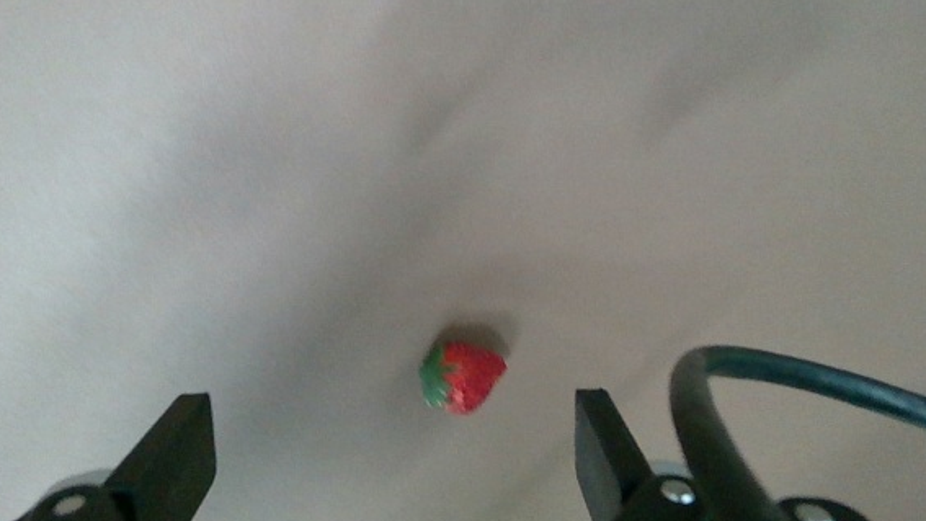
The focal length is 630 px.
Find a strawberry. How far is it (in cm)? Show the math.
Position in the image: (459, 371)
Edges: (424, 365), (490, 389)
Apparent span = √((490 − 424)² + (389 − 365)²) = 70 px
Actual span ≈ 3.1 cm
Distance = focal length × actual span / apparent span = 630 × 3.1 / 70 = 27.9 cm
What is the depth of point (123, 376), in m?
0.292
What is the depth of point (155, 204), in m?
0.261
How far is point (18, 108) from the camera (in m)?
0.243
